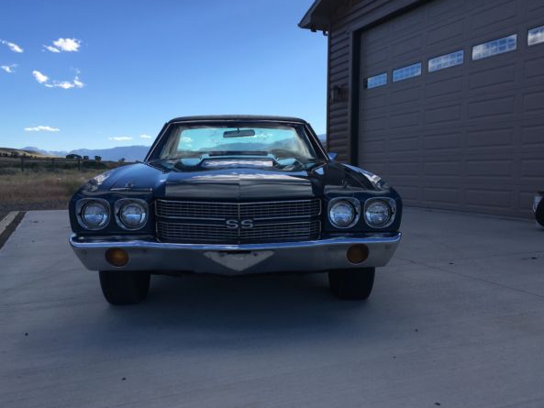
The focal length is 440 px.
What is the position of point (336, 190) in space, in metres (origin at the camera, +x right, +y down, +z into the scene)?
(0.37, -0.08, 2.53)

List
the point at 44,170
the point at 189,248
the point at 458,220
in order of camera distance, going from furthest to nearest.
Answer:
the point at 44,170 → the point at 458,220 → the point at 189,248

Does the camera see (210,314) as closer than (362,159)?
Yes

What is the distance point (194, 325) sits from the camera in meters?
2.64

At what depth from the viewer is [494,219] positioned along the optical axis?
281 inches

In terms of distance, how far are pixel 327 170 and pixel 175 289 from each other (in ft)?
4.91

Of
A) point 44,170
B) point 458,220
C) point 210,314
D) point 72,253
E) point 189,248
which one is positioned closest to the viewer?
point 189,248

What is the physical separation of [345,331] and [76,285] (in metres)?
2.22

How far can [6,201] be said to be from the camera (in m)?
11.3

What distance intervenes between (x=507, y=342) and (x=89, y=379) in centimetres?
212

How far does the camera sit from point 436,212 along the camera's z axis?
8341mm

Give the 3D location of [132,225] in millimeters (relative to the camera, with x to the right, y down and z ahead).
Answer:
(-787, 119, 2442)

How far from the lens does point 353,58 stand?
10520mm

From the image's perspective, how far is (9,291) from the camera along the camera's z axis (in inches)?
131

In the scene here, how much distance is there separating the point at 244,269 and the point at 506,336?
1.49 m

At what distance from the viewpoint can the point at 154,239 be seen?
244cm

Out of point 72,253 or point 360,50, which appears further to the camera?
point 360,50

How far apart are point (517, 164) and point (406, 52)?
351 cm

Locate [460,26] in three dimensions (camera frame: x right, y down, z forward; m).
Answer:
(3.43, -3.23, 7.94)

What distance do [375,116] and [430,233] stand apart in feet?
16.0

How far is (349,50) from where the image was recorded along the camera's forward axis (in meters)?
10.6

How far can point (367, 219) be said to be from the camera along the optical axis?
100 inches

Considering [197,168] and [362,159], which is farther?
[362,159]
